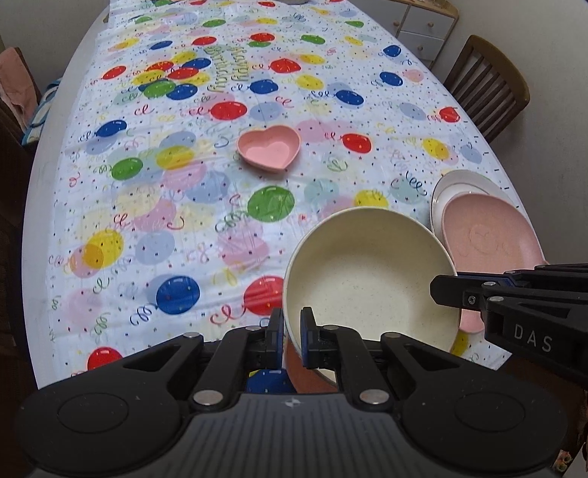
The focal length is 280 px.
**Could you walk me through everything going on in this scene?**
A table is covered with a white cloth printed with colourful balloons, and a small pink heart-shaped dish sits on it. A black gripper is at the bottom of the view near a cream bowl, with pink dishware and a white plate close by on the right. A wooden chair and a cabinet with drawers stand beyond the table.

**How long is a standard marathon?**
A standard marathon is about 42.2 kilometres, or 26.2 miles, long.

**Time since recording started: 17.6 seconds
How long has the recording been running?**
17.6 seconds

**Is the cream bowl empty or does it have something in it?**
It's empty.

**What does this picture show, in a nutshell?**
It shows a black robotic gripper and a cream bowl over a table with a colourful balloon-patterned cloth and some pink dishes.

**From this vantage point, how far off is the large cream bowl located at <370, 274>? Tell me briefly.**
Approximately 7.3 inches.

